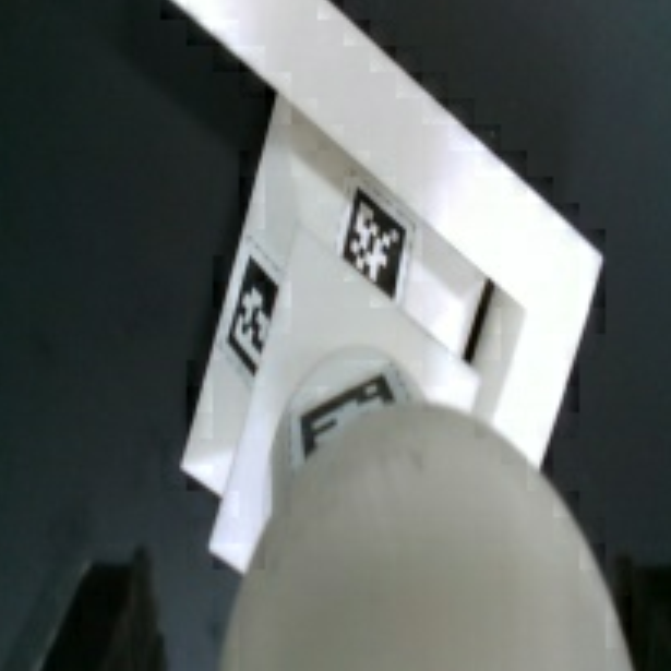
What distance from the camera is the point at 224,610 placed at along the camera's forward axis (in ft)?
0.703

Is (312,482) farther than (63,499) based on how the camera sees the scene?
No

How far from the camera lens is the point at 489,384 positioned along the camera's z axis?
0.182 m

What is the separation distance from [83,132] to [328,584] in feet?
0.541

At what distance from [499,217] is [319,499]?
0.400 ft

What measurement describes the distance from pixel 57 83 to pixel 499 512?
0.594 feet

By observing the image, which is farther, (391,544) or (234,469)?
(234,469)

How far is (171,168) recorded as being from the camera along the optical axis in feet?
0.630

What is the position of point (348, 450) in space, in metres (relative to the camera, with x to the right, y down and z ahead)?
(0.002, 0.009, 0.072)

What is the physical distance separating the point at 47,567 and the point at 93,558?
0.058 ft

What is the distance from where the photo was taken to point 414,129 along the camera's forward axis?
0.165 m

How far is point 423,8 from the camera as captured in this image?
19.0 cm

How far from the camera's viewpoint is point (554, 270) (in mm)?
175

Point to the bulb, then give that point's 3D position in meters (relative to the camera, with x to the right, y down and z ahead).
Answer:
(420, 558), at (0.010, 0.015, 0.062)

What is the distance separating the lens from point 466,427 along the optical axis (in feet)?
0.238

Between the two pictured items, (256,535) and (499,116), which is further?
(499,116)

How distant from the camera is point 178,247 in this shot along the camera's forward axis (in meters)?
0.196

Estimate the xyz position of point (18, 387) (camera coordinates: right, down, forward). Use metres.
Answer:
(-0.119, 0.011, 0.198)
